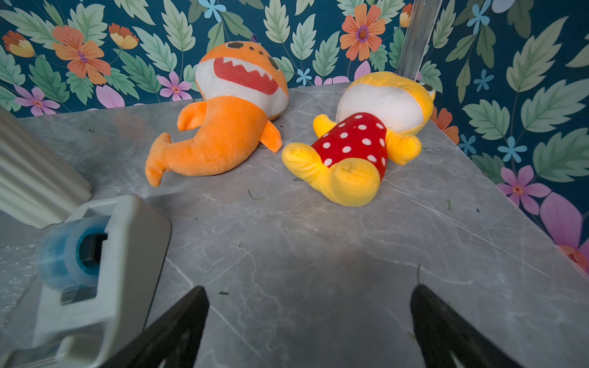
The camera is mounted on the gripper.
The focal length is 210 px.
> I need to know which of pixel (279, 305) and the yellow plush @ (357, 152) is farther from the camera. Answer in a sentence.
The more distant is the yellow plush @ (357, 152).
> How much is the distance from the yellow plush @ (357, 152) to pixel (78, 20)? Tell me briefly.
Roughly 464 mm.
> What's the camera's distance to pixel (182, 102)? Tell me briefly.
About 393 mm from the camera.
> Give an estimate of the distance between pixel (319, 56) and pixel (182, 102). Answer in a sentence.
It's about 274 mm.
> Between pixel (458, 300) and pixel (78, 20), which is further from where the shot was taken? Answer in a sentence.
It's pixel (78, 20).
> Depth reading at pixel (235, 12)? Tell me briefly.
Approximately 335 mm.
